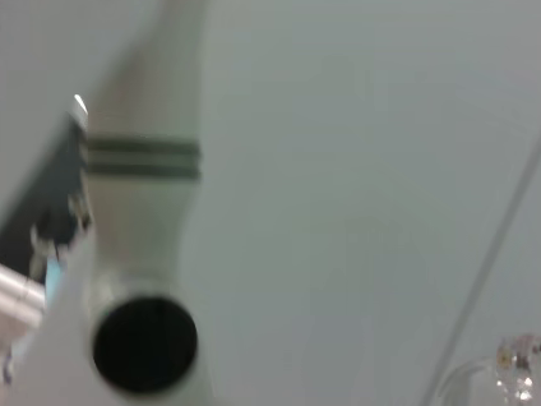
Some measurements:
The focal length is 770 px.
### Distance of the point at x=467, y=0 from the lens (millimeters)? Answer in JSON.
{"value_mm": 774}

### From where this photo was taken, how far away is the point at x=190, y=78 (millimeters)? Answer in JSON.
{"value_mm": 408}

### Estimate the distance from the camera to the point at x=416, y=63. [millimeters] Answer in JSON.
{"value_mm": 766}

